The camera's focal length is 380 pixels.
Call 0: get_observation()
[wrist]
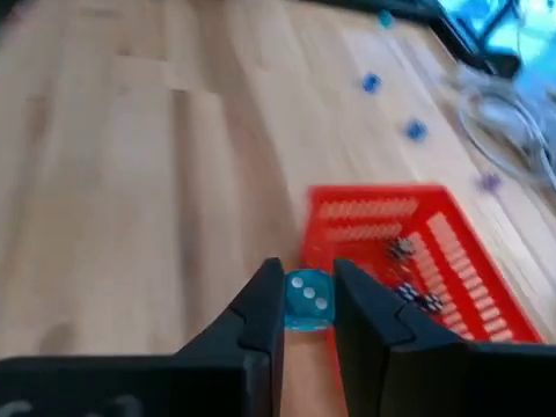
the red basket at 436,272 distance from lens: 10.6 inches.
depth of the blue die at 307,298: 3.6 inches.
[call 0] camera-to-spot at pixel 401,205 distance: 10.5 inches.
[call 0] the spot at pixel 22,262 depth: 8.0 inches.
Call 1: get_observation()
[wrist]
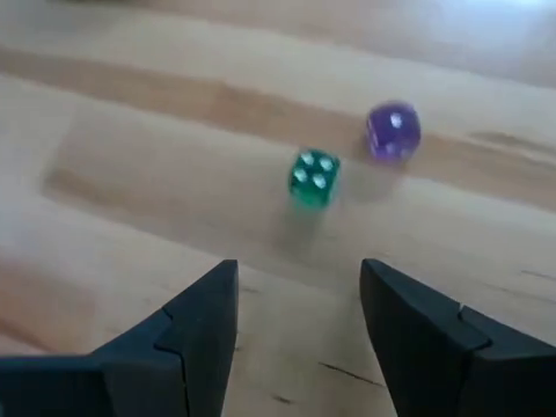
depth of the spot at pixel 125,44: 6.1 inches.
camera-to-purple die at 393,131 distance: 4.8 inches.
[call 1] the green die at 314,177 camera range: 4.7 inches.
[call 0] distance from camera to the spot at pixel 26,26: 12.5 inches.
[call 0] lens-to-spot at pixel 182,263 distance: 9.2 inches.
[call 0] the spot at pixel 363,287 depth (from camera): 3.3 inches.
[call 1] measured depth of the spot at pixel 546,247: 4.4 inches.
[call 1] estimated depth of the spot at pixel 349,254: 4.7 inches.
